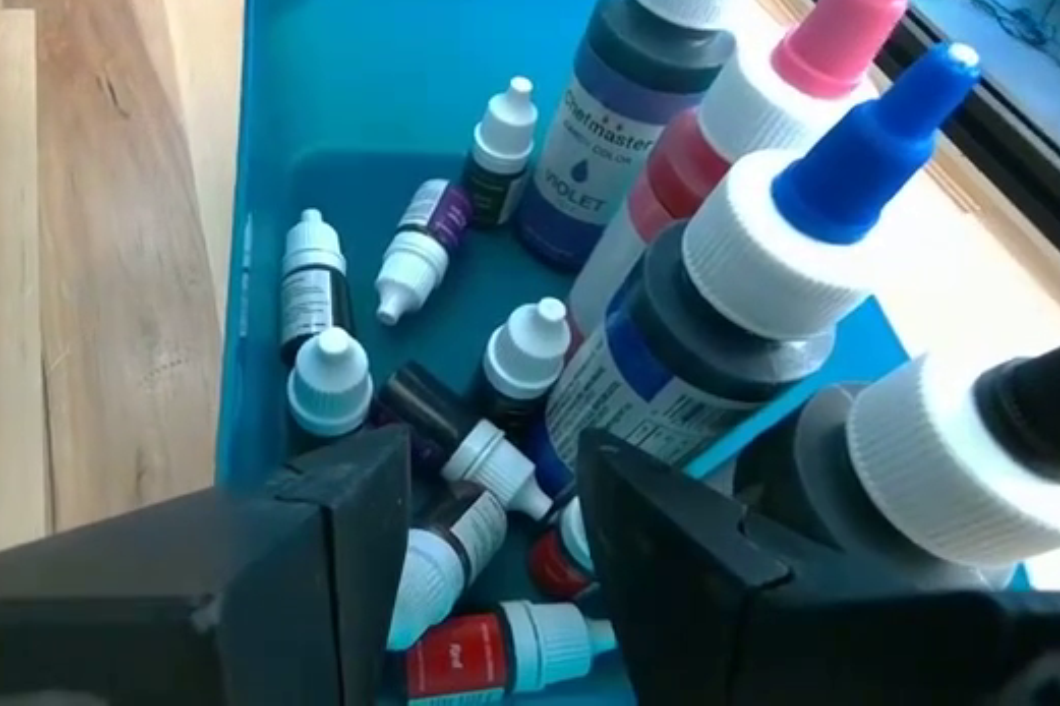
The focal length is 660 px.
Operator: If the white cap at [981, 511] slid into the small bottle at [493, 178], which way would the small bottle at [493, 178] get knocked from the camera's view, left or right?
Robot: left
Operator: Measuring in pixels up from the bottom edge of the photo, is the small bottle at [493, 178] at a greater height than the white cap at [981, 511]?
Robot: yes
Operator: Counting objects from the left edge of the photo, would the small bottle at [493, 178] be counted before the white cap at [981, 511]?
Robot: yes
